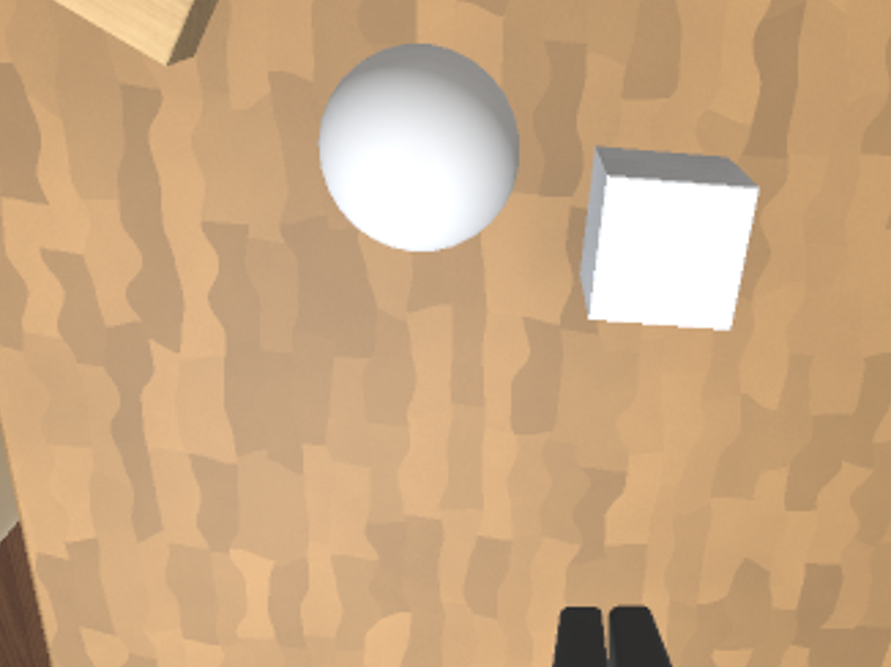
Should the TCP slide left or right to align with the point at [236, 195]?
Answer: left
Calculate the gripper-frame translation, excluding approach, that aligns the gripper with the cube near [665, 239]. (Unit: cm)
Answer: right by 1.6, then up by 3.8
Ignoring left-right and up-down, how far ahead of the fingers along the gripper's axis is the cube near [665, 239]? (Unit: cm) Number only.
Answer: 7.3
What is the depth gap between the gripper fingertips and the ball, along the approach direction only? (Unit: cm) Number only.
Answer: 6.3
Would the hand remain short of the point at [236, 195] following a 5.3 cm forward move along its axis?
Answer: Yes.
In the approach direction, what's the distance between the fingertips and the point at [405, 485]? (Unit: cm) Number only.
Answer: 10.2
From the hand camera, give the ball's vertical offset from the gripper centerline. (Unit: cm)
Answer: up by 5.8
